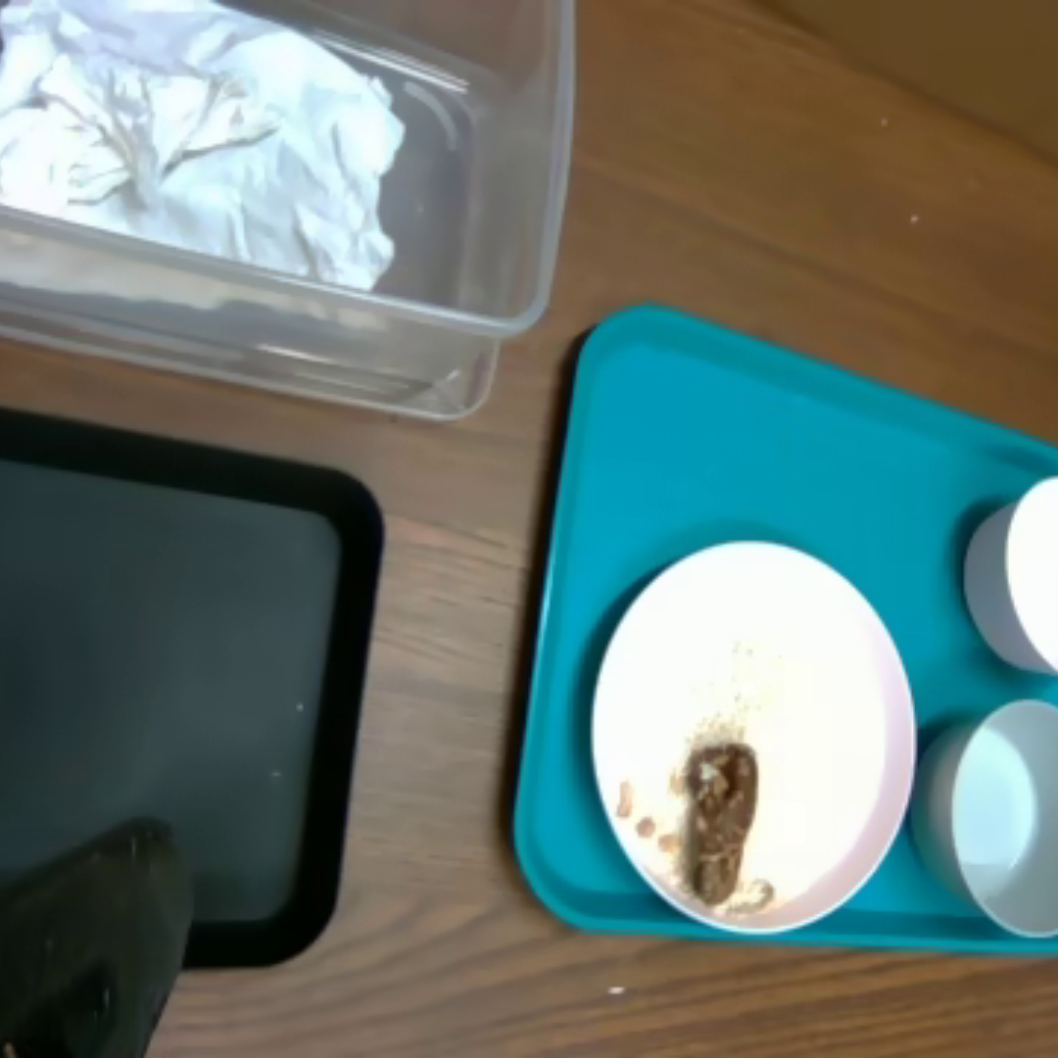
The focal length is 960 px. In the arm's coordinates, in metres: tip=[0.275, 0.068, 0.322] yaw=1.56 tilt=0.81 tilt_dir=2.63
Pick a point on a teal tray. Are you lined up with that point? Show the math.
Teal tray: pixel (739, 442)
Where the gripper would land if it went straight down: (274, 783)
Gap right in the picture ≈ 0.222 m
Gap up in the picture ≈ 0.178 m
Picture right, in the arm's axes = (cos(yaw), sin(yaw)) = (cos(1.56), sin(1.56)) = (0.011, 1.000)
Picture up, in the arm's axes = (-sin(yaw), cos(yaw)) = (-1.000, 0.011)
Move = gap right × picture right + gap up × picture up = 0.222 × (0.011, 1.000) + 0.178 × (-1.000, 0.011) = (-0.176, 0.224) m
New position = tip + move = (0.275, 0.068) + (-0.176, 0.224) = (0.099, 0.292) m
Length of the move = √((-0.176)² + 0.224²) = 0.285 m
Lined up (within 0.02 m)? 0.285 ≥ 0.02, so no
